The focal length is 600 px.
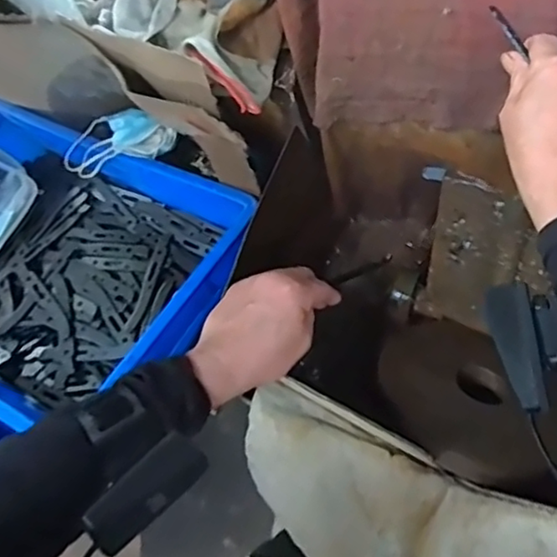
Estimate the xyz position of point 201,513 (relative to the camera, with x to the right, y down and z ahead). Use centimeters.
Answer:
(-13.0, 43.7, 137.0)

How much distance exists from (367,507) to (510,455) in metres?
0.161

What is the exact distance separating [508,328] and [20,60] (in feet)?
6.216

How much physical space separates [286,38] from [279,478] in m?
0.425

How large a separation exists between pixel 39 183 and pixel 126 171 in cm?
17.9

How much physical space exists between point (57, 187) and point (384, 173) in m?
0.464

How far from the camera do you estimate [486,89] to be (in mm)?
432

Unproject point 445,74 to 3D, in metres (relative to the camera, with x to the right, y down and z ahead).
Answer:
(0.134, -0.164, 0.446)

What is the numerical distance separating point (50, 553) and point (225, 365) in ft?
0.470

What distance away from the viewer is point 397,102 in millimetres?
488

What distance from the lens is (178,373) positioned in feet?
1.558

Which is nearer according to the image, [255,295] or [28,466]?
[28,466]

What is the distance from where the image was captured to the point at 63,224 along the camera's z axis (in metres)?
0.852

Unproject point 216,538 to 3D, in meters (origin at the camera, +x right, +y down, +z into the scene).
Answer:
(-0.097, 0.475, 1.345)

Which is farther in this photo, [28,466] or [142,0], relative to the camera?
[142,0]

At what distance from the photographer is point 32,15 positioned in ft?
1.928

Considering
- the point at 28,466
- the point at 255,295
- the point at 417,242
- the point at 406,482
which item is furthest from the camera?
the point at 417,242

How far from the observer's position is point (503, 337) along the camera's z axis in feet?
1.144

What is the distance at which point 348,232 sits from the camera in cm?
75.7

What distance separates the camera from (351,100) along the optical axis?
0.510 meters

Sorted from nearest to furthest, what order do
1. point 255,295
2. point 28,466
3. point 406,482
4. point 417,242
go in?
point 28,466 → point 255,295 → point 406,482 → point 417,242

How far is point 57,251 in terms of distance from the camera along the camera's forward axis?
83.6 centimetres
